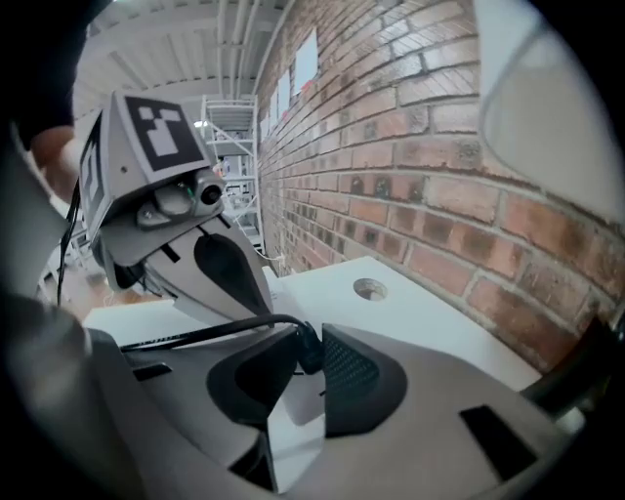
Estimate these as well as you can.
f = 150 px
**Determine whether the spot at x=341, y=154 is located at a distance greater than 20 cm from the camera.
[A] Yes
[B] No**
[A]

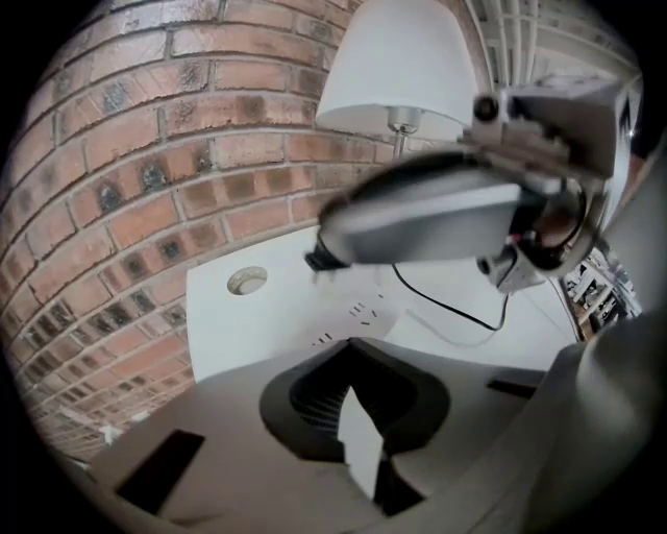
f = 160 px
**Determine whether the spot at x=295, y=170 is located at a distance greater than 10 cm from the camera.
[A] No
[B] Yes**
[B]

